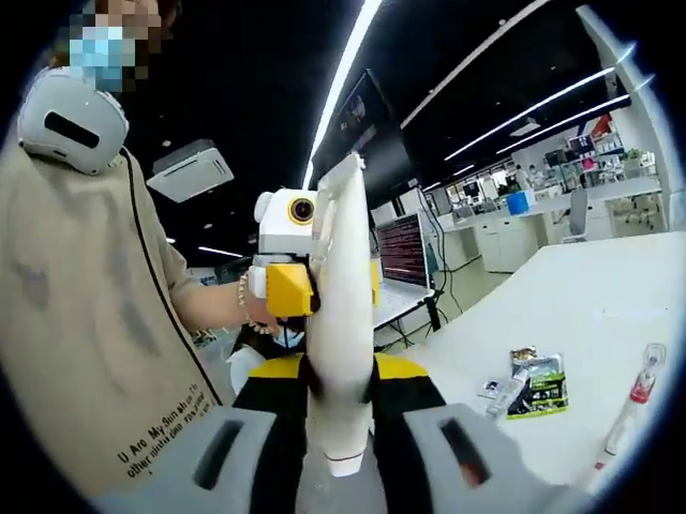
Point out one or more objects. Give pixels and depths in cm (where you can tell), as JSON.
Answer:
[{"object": "slim tube", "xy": [638, 402]}, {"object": "packet", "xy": [542, 384]}, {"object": "small tube", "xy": [503, 395], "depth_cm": 24.7}, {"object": "table", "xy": [568, 311]}]

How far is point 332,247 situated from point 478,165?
649.1 centimetres

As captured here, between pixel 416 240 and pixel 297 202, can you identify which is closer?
pixel 297 202

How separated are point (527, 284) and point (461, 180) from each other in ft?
17.95

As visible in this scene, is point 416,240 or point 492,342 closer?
point 492,342

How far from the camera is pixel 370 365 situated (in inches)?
3.65

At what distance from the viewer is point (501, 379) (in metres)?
0.31

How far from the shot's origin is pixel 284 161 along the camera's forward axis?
3.24 metres

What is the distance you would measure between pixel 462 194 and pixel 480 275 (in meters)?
3.11

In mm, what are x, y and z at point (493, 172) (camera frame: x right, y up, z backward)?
(4082, 2235, -4684)

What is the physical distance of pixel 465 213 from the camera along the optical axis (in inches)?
164.03

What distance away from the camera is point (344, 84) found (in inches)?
67.32

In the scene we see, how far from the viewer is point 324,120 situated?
2217 mm

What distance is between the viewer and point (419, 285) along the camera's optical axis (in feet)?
2.19

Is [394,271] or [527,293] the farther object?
[394,271]

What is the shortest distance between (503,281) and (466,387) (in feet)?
8.60

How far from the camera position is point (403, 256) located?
744 millimetres

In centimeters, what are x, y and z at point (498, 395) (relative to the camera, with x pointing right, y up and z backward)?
(26.7, -23.4, -25.3)
